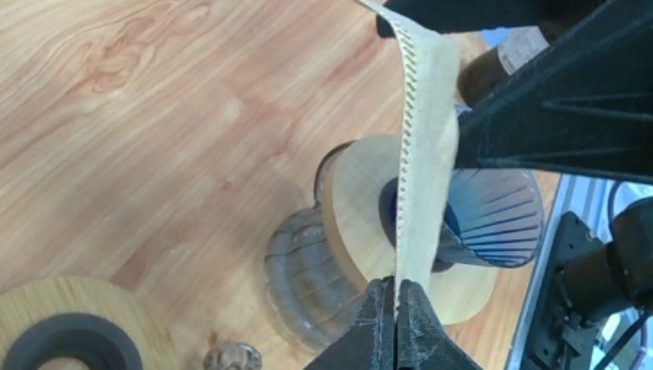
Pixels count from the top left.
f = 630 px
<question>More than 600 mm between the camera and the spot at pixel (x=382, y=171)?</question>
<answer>nope</answer>
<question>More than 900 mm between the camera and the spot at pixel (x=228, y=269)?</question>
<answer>nope</answer>
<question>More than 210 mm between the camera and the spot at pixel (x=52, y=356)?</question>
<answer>yep</answer>
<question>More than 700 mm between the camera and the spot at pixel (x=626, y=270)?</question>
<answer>nope</answer>
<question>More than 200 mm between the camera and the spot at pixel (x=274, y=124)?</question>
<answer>yep</answer>
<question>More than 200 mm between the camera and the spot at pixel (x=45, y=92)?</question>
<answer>yep</answer>
